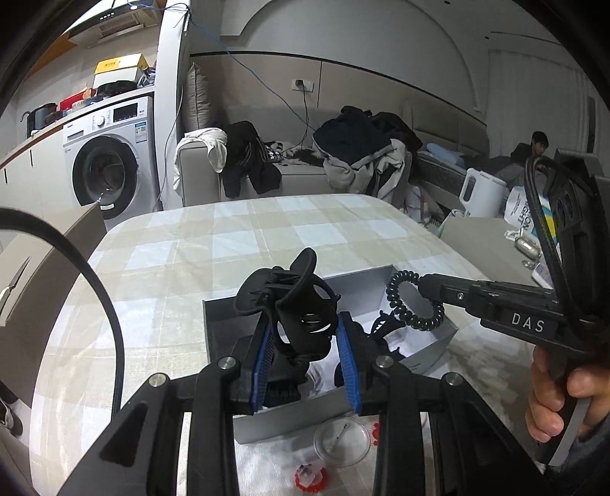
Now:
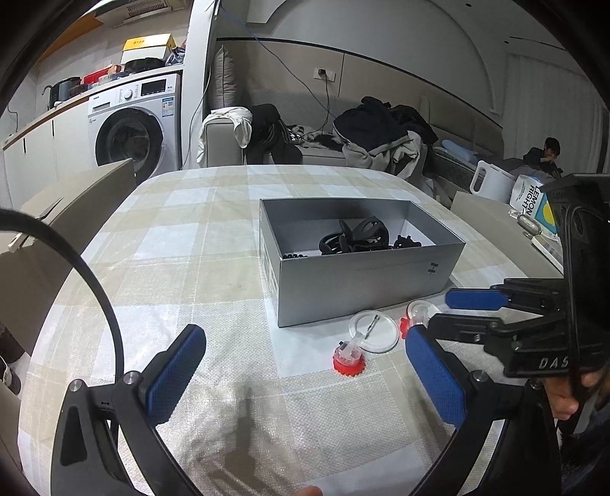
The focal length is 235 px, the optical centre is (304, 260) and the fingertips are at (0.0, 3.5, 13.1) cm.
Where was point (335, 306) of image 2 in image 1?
[298, 423]
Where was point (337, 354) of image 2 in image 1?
[298, 479]
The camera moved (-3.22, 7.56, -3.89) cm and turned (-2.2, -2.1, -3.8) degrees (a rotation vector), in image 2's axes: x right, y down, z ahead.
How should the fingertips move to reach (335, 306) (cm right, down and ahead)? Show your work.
In image 1: (298, 423)
Lens distortion: too large to triangulate
Estimated depth ≈ 18.0 cm
Right of the camera = (x - centre x) · depth / focal length = (335 - 304) · 18.0 / 235 = 2.4 cm
Down from the camera = (y - centre y) · depth / focal length = (306 - 260) · 18.0 / 235 = 3.5 cm
Offset = (right, down, depth) - fingertips = (2.4, 3.5, 18.0) - (0.0, 3.5, 13.1) = (2.4, 0.0, 4.9) cm
If I closed now, would that point be between the fingertips? no
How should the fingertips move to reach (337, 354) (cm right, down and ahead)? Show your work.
In image 1: (298, 479)
Lens distortion: too large to triangulate
Estimated depth ≈ 15.2 cm
Right of the camera ≈ 2.3 cm
Down from the camera ≈ 6.5 cm
Offset = (right, down, depth) - fingertips = (2.3, 6.5, 15.2) - (0.0, 3.5, 13.1) = (2.3, 3.0, 2.1) cm
If I closed now, would that point be between the fingertips? no
